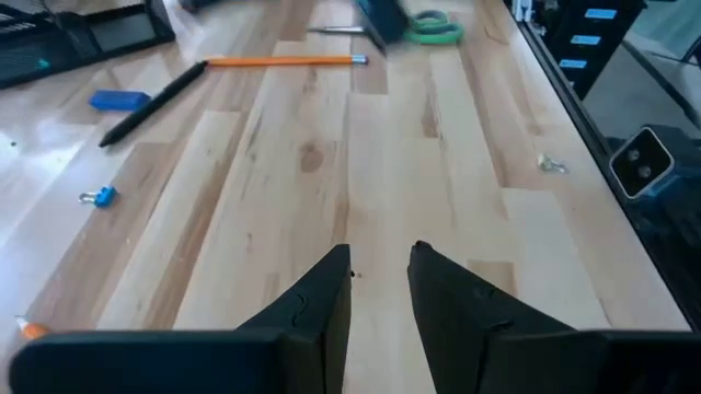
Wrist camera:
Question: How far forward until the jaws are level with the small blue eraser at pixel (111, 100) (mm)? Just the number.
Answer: 238

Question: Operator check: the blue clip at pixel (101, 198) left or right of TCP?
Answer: left

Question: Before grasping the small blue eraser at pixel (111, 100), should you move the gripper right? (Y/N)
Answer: N

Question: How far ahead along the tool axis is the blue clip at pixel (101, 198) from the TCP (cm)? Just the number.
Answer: 14

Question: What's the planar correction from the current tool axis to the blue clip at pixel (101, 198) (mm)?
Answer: left by 193, down by 31

